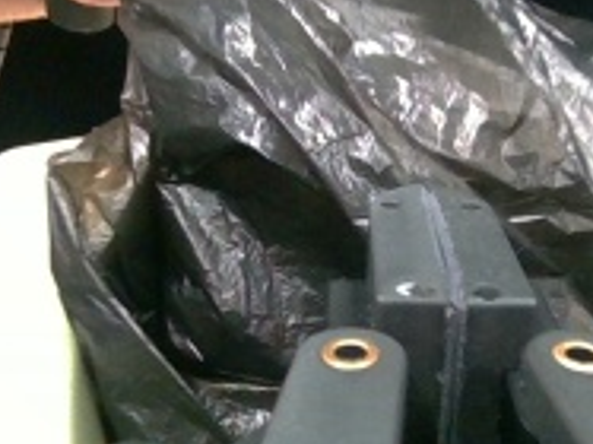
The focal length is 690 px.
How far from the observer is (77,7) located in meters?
0.259

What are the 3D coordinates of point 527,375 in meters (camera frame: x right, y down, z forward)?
(0.024, 0.016, 0.070)

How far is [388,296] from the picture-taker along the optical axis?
7.9 cm

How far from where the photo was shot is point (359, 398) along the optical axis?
65mm

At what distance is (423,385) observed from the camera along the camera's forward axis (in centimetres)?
8.0

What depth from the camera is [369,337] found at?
0.243ft

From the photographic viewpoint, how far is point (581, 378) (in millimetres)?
66

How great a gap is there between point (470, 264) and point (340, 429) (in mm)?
33

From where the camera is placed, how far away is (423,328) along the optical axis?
78mm

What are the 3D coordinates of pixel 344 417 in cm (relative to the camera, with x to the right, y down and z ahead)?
(0.4, 1.7, 6.2)

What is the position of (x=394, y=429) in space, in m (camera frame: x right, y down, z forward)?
(0.009, 0.018, 0.060)

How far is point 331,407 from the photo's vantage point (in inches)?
2.51

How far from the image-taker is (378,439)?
0.194 ft

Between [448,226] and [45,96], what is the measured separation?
1224 millimetres
